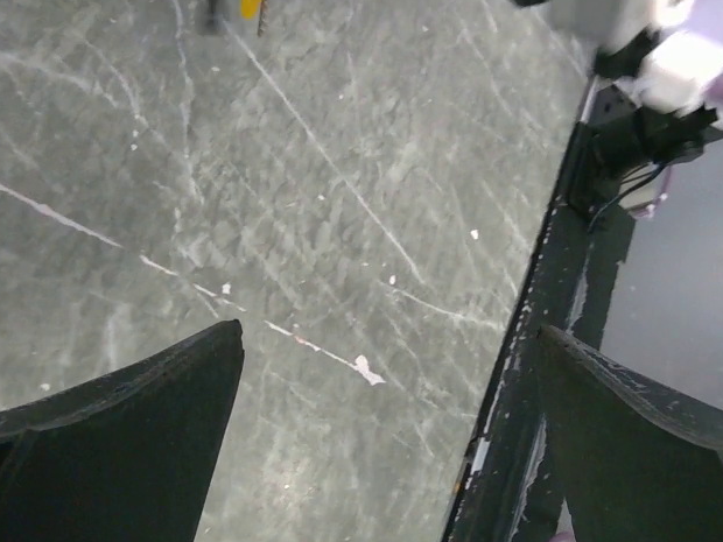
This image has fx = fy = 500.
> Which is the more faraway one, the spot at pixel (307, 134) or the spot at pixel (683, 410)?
It would be the spot at pixel (307, 134).
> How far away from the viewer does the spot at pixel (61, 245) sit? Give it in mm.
Its depth is about 353 millimeters.
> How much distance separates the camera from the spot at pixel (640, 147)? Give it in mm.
Depth: 524 millimeters.
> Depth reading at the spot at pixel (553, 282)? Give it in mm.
528 millimeters or so.
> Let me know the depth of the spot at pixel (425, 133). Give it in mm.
491 millimeters from the camera.
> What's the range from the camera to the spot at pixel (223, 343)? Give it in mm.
Depth: 138 millimeters.
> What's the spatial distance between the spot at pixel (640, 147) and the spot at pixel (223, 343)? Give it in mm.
Just about 539 millimeters.
